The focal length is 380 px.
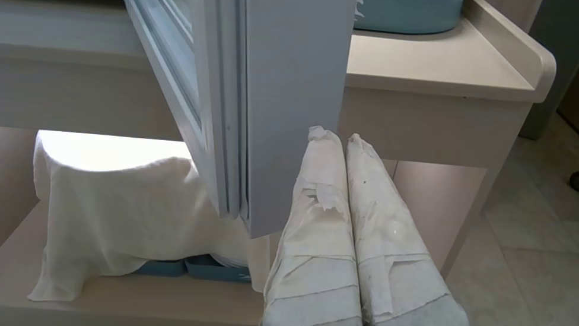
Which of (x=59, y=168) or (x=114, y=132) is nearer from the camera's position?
(x=114, y=132)

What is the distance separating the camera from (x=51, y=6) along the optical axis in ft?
1.507

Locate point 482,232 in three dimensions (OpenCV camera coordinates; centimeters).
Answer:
(73.1, 26.5, 140.1)

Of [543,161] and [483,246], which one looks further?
[543,161]

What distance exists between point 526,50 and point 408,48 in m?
0.121

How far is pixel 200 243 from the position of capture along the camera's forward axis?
691mm

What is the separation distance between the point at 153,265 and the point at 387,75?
1.928ft

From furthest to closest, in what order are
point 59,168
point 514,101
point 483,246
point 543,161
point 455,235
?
point 543,161, point 483,246, point 59,168, point 455,235, point 514,101

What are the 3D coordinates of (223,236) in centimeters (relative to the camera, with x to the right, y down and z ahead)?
(-11.6, 13.1, 67.5)

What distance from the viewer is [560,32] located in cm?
164.9

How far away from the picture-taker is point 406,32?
0.472m

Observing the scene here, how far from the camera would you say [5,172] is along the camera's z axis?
79.3 centimetres

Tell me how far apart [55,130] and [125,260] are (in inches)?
13.71

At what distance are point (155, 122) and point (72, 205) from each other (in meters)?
0.338

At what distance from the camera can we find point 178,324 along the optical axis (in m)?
0.699

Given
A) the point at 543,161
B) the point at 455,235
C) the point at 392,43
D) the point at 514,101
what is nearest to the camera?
the point at 514,101

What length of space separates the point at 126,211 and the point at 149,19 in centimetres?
41.9

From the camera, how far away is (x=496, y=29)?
1.479 feet

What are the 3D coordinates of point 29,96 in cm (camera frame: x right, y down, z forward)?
(-27.8, -7.1, 42.1)

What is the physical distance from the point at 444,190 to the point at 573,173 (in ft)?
4.887

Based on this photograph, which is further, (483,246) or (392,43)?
(483,246)

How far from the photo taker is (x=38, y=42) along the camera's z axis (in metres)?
0.384

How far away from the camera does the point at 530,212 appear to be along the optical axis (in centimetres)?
148.8
